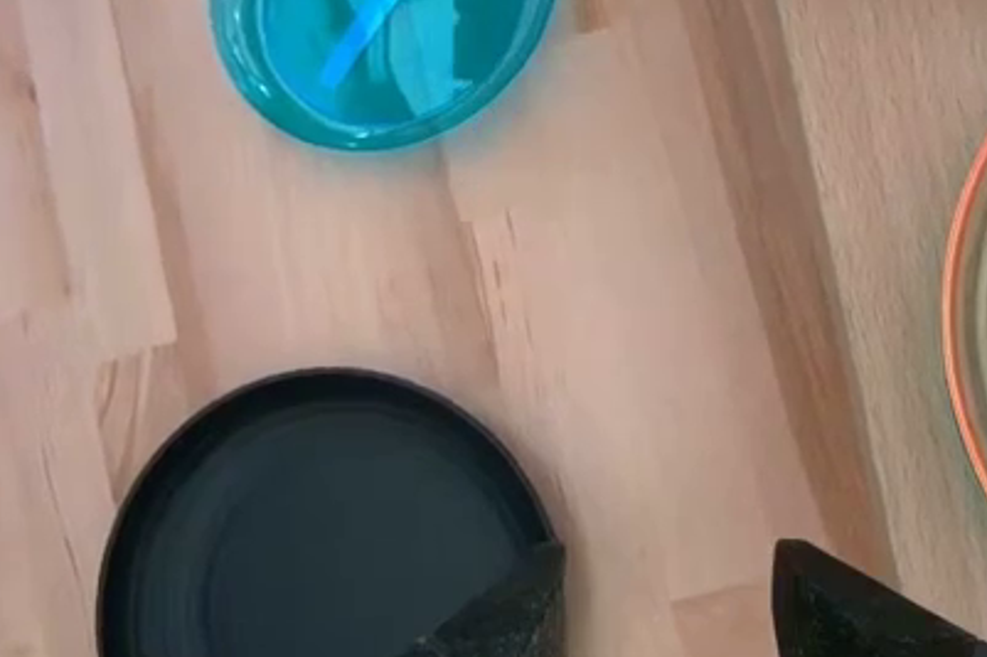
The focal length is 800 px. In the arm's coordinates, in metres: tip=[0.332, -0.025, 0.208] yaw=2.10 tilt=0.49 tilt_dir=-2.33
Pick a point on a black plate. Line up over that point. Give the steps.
Black plate: at (333, 513)
Where the gripper would land: (710, 541)
Offset right in the picture ~ -0.157 m
Offset up in the picture ~ 0.012 m
Picture right, in the arm's axes = (cos(yaw), sin(yaw)) = (cos(2.10), sin(2.10)) = (-0.505, 0.863)
Picture up, in the arm's axes = (-sin(yaw), cos(yaw)) = (-0.863, -0.505)
Move = offset right * picture right + offset up * picture up = -0.157 * (-0.505, 0.863) + 0.012 * (-0.863, -0.505) = (0.069, -0.142) m
New position = tip + move = (0.332, -0.025) + (0.069, -0.142) = (0.401, -0.167) m
Distance to move = sqrt(0.069**2 + (-0.142)**2) = 0.158 m
Lined up to begin with (within 0.02 m)? 0.158 >= 0.02, so no
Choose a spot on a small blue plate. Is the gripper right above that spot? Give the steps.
Small blue plate: at (367, 62)
Where the gripper would land: (710, 541)
Offset right in the picture ~ -0.146 m
Offset up in the picture ~ 0.208 m
Picture right, in the arm's axes = (cos(yaw), sin(yaw)) = (cos(2.10), sin(2.10)) = (-0.505, 0.863)
Picture up, in the arm's axes = (-sin(yaw), cos(yaw)) = (-0.863, -0.505)
Move = offset right * picture right + offset up * picture up = -0.146 * (-0.505, 0.863) + 0.208 * (-0.863, -0.505) = (-0.106, -0.231) m
New position = tip + move = (0.332, -0.025) + (-0.106, -0.231) = (0.226, -0.256) m
Distance to move = sqrt((-0.106)**2 + (-0.231)**2) = 0.254 m
Lined up (within 0.02 m)? 0.254 >= 0.02, so no
